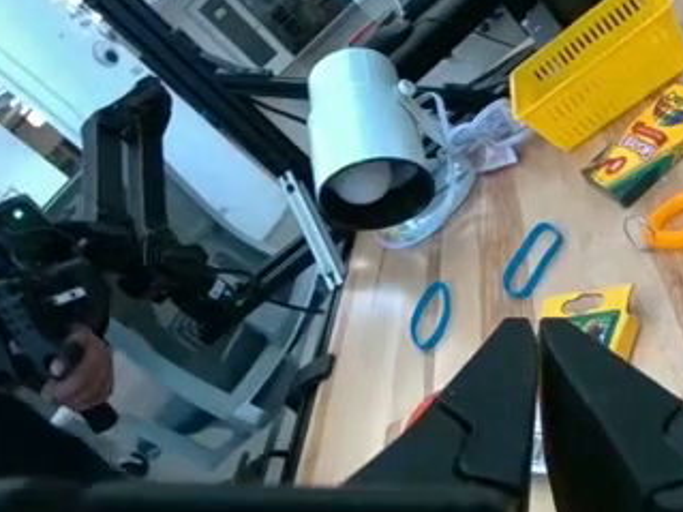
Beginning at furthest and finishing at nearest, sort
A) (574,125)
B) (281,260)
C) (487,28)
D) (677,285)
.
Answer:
1. (487,28)
2. (281,260)
3. (574,125)
4. (677,285)

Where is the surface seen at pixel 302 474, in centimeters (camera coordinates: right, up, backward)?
(-2.6, -16.5, -54.7)

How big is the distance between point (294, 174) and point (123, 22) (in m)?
0.235

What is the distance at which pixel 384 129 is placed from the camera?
623 mm

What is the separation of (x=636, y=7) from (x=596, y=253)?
0.268 m

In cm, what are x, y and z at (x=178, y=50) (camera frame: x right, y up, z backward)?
(-16.9, 22.0, -77.4)

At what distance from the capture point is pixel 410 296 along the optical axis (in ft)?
2.009

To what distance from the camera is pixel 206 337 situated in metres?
0.987

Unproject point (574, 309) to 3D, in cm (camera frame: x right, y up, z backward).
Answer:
(13.9, -3.2, -39.9)

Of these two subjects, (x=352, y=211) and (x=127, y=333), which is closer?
(x=352, y=211)

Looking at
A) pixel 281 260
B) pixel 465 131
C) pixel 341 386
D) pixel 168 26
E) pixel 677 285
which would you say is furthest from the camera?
pixel 281 260

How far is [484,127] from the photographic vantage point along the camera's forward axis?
635mm

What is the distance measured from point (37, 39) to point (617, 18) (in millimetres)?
4255

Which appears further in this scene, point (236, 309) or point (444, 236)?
point (236, 309)

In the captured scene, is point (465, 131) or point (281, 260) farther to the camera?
point (281, 260)

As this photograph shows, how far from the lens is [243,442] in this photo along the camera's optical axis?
189.2 centimetres

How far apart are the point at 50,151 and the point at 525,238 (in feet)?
15.699

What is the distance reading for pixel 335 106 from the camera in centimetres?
65.5

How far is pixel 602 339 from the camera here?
36.2 cm

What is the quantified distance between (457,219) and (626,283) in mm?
262

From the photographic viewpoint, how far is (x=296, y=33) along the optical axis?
5147mm

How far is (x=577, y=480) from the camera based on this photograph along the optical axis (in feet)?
0.259

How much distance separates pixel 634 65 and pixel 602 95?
0.034 m
